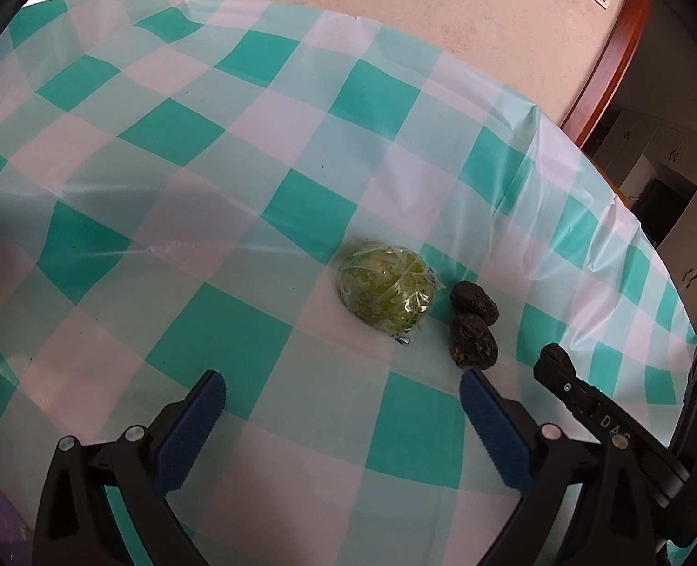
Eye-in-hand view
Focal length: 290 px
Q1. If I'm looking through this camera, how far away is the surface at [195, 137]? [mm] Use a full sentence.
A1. Relative to the camera, the surface at [195, 137] sits at a depth of 153 mm.

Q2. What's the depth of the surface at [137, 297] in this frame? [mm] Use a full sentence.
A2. The surface at [137, 297] has a depth from the camera of 124 mm.

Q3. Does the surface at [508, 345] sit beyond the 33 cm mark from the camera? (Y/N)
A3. N

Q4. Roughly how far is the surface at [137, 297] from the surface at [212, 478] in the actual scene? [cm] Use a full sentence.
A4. Measured in 3D, the distance from the surface at [137, 297] to the surface at [212, 478] is 10.0 cm.

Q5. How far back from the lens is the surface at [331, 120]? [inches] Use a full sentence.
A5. In this image, the depth of the surface at [331, 120] is roughly 7.8 in.

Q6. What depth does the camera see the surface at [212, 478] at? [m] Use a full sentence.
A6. In this image, the depth of the surface at [212, 478] is roughly 0.087 m.

